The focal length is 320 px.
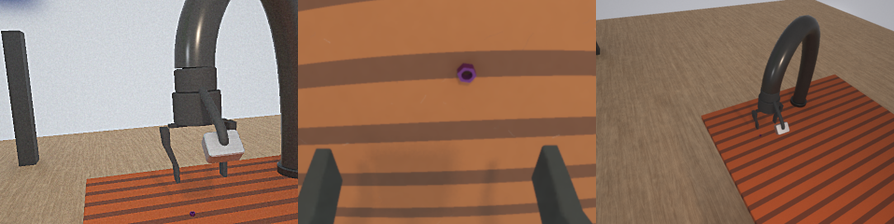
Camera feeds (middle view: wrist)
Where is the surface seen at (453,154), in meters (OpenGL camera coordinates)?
(0.005, -0.031, -0.232)

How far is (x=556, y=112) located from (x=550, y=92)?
1.9cm

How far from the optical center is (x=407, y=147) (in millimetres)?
227

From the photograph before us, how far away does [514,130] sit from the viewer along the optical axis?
21.7 cm

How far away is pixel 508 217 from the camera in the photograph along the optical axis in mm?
293

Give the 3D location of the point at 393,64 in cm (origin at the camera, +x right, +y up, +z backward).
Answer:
(-3.1, 2.8, -18.1)

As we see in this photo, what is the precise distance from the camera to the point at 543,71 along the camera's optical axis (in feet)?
0.61

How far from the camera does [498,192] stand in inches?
10.43

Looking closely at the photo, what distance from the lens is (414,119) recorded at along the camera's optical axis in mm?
210

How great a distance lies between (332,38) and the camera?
0.17 metres

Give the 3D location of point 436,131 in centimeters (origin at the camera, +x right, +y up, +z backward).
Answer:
(-0.7, -1.3, -21.7)

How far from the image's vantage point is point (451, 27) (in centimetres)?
16.7

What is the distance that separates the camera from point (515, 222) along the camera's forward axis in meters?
0.30
